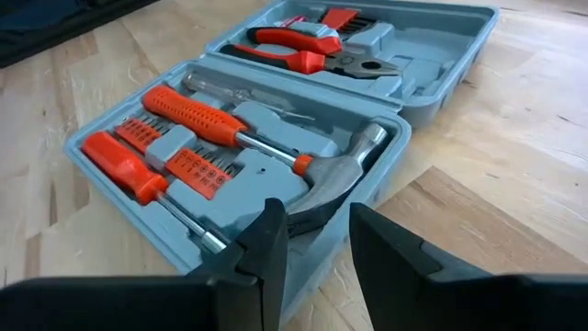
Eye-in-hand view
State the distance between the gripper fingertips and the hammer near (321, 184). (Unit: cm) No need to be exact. 3 cm
